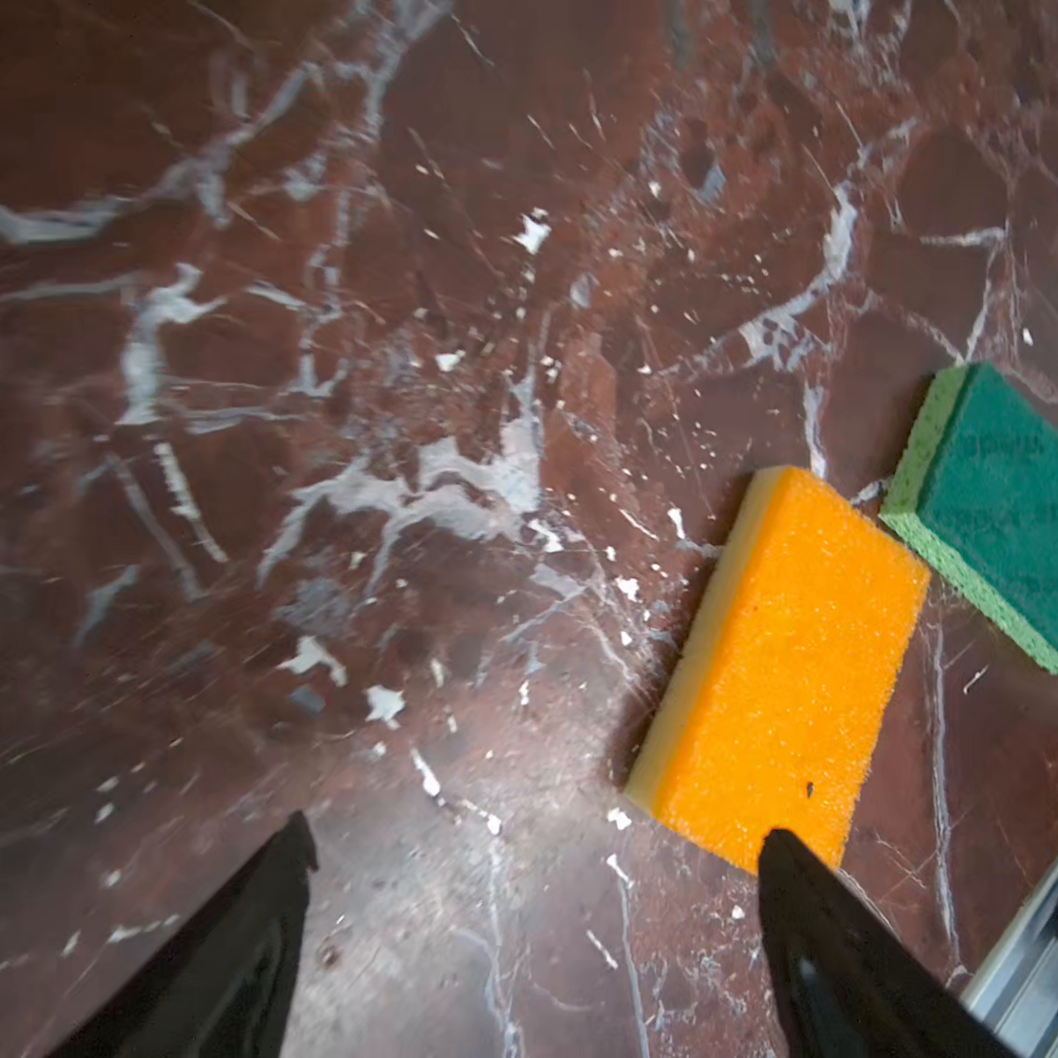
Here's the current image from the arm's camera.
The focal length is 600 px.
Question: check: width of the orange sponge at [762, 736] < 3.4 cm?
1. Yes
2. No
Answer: 2. No

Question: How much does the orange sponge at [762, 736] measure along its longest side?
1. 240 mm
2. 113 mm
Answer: 2. 113 mm

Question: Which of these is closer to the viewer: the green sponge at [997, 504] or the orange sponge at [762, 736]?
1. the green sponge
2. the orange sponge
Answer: 2. the orange sponge

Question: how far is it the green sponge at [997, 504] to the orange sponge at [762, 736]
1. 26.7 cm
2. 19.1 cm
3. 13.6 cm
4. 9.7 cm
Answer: 3. 13.6 cm

